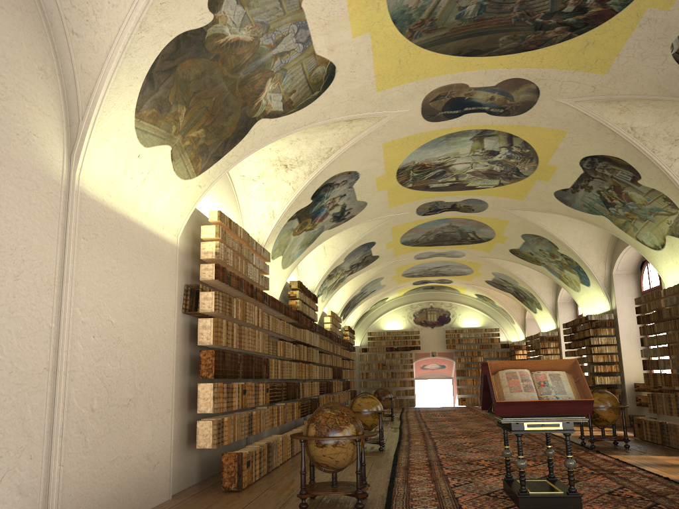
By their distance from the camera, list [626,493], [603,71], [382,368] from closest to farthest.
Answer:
[626,493]
[603,71]
[382,368]

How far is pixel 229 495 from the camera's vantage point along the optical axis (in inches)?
368

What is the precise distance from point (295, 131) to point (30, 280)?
630 centimetres

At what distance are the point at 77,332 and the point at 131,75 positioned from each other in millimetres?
3111

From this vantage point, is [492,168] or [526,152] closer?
[526,152]

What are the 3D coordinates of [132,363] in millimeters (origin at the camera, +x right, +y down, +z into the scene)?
(-2848, 1342, 8105)

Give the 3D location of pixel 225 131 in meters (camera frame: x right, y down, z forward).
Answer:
(-1.87, -2.20, 9.61)

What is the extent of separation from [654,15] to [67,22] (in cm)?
835

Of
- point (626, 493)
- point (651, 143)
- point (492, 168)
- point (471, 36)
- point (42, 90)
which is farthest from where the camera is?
point (492, 168)

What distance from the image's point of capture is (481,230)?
23.0 metres

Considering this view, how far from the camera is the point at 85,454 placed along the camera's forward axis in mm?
6814

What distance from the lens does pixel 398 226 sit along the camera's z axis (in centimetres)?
2159

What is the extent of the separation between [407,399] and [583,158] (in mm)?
25066

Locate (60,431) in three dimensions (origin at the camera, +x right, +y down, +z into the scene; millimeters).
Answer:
(-3015, 1784, 6357)

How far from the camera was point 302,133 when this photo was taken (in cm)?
1243

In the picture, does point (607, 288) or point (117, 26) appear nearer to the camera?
point (117, 26)

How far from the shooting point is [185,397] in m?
10.2

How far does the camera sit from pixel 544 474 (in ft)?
34.4

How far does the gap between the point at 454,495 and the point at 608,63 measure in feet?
25.9

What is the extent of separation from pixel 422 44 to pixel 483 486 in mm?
7439

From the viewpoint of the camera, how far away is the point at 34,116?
6.30 m

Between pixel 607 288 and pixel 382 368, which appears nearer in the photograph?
pixel 607 288

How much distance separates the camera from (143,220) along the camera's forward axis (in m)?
8.64
